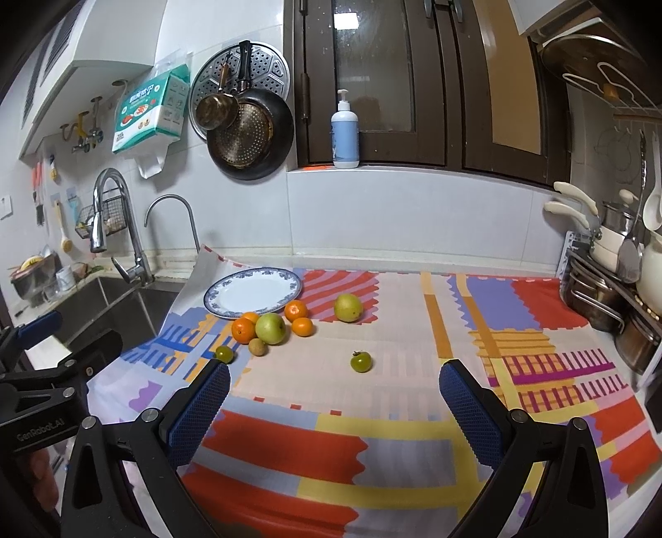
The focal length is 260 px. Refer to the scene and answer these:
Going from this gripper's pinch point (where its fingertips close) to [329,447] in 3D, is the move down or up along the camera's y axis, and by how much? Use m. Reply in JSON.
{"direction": "down", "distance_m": 0.138}

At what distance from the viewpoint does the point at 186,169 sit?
1.844ft

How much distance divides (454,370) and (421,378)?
25.3cm

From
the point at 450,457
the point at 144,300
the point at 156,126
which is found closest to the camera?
the point at 450,457

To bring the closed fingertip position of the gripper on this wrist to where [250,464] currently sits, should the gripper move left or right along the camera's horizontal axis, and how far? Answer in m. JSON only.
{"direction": "left", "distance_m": 0.090}

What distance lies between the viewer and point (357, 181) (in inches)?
20.45

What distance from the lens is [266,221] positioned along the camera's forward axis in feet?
1.968

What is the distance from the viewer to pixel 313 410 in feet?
0.921

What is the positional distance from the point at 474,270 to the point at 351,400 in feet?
1.442

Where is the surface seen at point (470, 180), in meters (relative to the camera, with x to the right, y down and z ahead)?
(0.295, -0.227, 0.468)

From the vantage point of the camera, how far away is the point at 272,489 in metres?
0.186

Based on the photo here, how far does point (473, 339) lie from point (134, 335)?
2.280 feet

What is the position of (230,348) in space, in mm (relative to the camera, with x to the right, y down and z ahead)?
(-159, 97, 358)

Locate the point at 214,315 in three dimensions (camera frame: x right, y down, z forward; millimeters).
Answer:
(-242, 61, 469)

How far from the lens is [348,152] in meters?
0.501

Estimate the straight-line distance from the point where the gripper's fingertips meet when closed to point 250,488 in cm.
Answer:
19.4

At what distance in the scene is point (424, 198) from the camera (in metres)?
0.509

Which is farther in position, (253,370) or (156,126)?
(156,126)

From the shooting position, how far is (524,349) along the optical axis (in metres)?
0.338

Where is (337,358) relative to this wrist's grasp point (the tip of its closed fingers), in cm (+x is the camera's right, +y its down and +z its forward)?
(0.3, 7.1, 23.4)

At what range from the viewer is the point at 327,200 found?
0.552m

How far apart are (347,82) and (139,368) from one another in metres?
0.747

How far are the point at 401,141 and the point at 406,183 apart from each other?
120 millimetres

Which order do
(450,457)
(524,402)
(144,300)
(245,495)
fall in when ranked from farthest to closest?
(144,300) → (524,402) → (450,457) → (245,495)

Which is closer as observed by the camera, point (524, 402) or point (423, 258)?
point (524, 402)

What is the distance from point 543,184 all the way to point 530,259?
214mm

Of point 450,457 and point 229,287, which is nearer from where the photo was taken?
point 450,457
